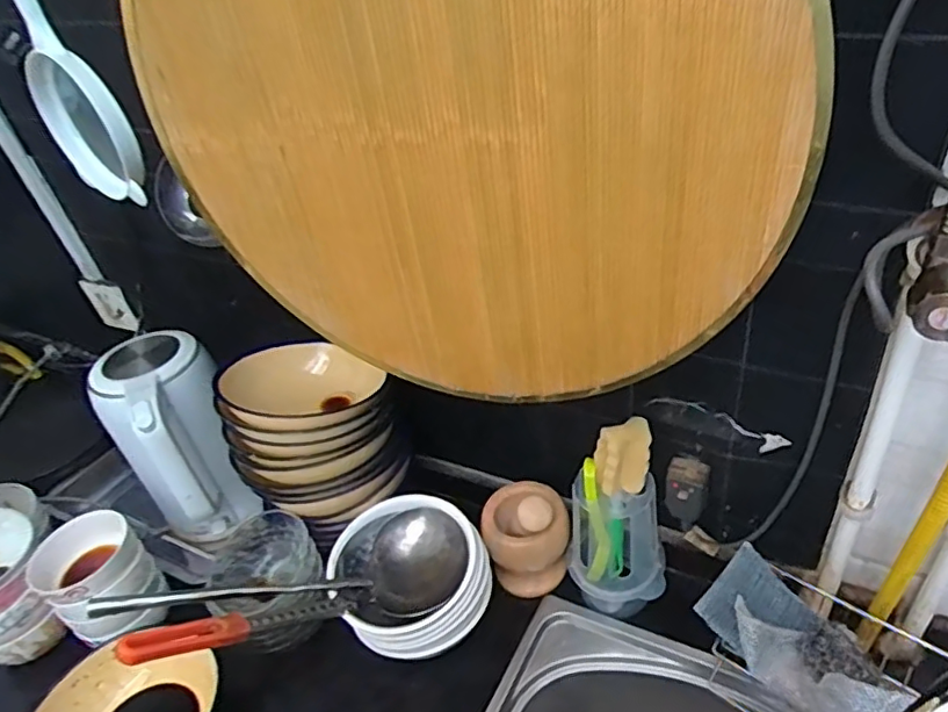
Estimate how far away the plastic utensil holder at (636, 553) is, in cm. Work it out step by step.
Edge pixels: (620, 494), (620, 619)
True span ~ 14.1 cm
Apparent span = 619 - 494 = 125 px
Focal length ~ 650 px
Distance from the camera = focal length * true span / apparent span = 650 * 14.1 / 125 = 73.3 cm
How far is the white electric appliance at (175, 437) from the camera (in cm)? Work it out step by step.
Edge pixels: (124, 341), (242, 524)
True span ~ 28.3 cm
Apparent span = sqrt((242 - 124)**2 + (524 - 341)**2) = 218 px
Distance from the camera = focal length * true span / apparent span = 650 * 28.3 / 218 = 84.4 cm
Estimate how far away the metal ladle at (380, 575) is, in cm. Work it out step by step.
Edge pixels: (89, 616), (448, 515)
True span ~ 39.0 cm
Apparent span = sqrt((448 - 89)**2 + (616 - 515)**2) = 373 px
Distance from the camera = focal length * true span / apparent span = 650 * 39.0 / 373 = 68.0 cm
